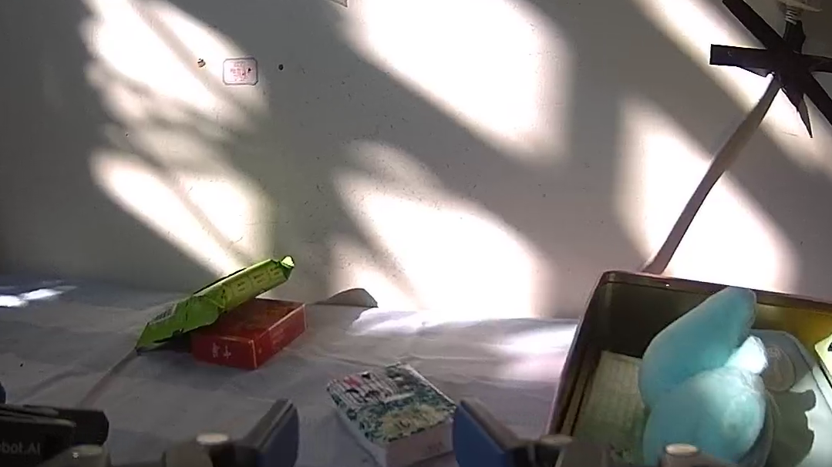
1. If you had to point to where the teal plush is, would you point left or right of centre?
Right
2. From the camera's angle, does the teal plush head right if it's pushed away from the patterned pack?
Yes
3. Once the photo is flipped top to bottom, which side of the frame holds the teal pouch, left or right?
Right
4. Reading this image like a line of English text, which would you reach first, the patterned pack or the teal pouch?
The patterned pack
